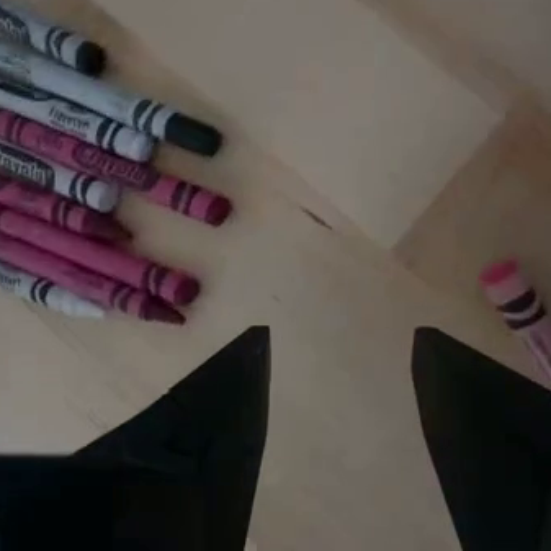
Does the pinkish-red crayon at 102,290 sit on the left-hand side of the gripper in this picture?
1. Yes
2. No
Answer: 1
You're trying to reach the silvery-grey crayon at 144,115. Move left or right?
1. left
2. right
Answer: 1
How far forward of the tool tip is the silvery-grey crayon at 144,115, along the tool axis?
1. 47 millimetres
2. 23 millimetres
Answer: 1
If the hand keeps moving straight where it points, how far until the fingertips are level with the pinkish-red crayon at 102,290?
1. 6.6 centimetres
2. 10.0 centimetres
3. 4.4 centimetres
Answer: 3
